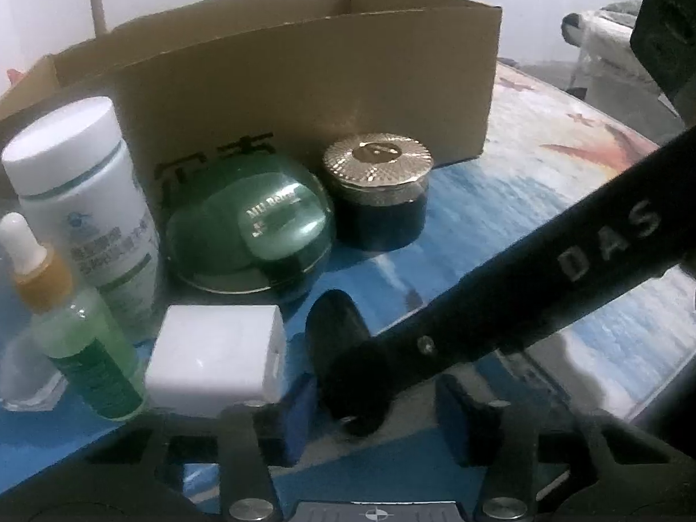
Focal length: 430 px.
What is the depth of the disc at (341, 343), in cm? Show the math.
Real span ≈ 5.9 cm
Edges: (327, 291), (368, 434)
Span in the image = sqrt((368 - 327)^2 + (434 - 291)^2) = 149 px
Depth = focal length * real span / span in the image = 430 * 5.9 / 149 = 17.0 cm
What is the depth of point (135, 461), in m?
0.072
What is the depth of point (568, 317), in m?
0.095
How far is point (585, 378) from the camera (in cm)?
17.8
